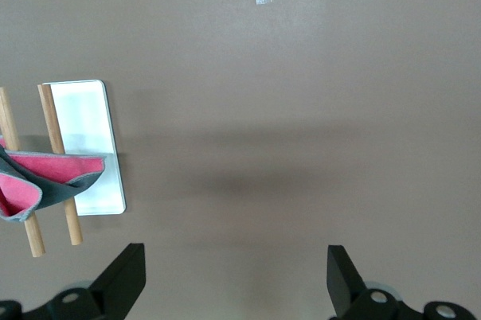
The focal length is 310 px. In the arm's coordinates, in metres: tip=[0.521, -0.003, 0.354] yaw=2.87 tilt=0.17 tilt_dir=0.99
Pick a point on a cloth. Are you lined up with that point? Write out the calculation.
Cloth: at (36, 180)
Spot straight below the gripper: (262, 116)
Gap right in the image ≈ -0.294 m
Gap up in the image ≈ -0.055 m
Image right, in the arm's axes = (cos(yaw), sin(yaw)) = (cos(2.87), sin(2.87)) = (-0.963, 0.268)
Image up, in the arm's axes = (-sin(yaw), cos(yaw)) = (-0.268, -0.963)
Move = gap right × image right + gap up × image up = -0.294 × (-0.963, 0.268) + (-0.055) × (-0.268, -0.963) = (0.298, -0.026) m
New position = tip + move = (0.521, -0.003) + (0.298, -0.026) = (0.819, -0.029) m
Distance to move = √(0.298² + (-0.026)²) = 0.299 m
Lined up (within 0.02 m)? 0.299 ≥ 0.02, so no
